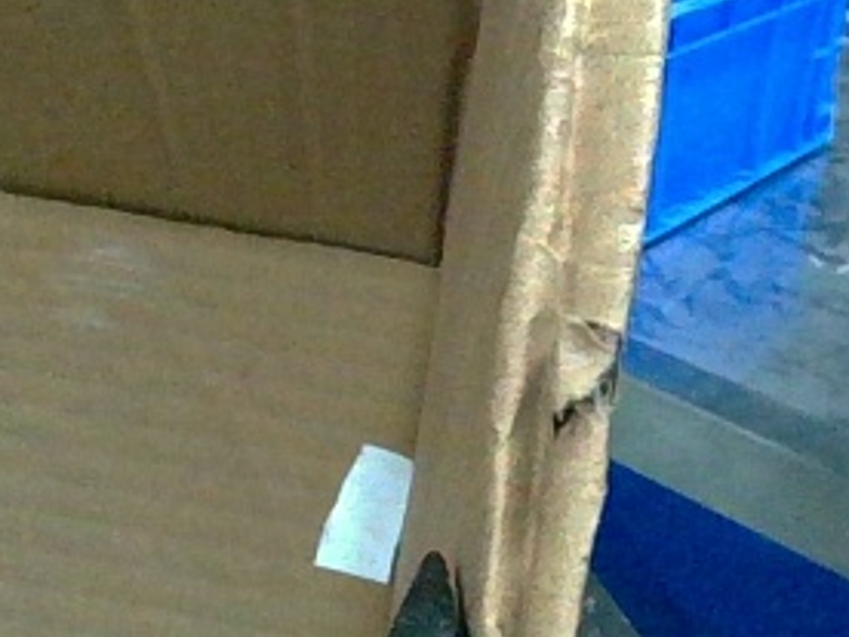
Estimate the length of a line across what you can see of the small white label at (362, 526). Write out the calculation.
Physical size ≈ 3.0 cm
Edges: (350, 573), (384, 449)
Apparent size = √((384 − 350)² + (573 − 449)²) = 129 px
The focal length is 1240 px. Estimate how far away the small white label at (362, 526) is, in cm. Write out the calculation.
Distance from the camera = focal length × physical size / apparent size = 1240 × 3.0 / 129 = 28.8 cm
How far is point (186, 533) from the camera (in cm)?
28.3
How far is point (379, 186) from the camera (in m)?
0.29
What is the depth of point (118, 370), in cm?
30.3
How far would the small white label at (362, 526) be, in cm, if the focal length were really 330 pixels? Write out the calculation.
Distance from the camera = focal length × physical size / apparent size = 330 × 3.0 / 129 = 7.7 cm
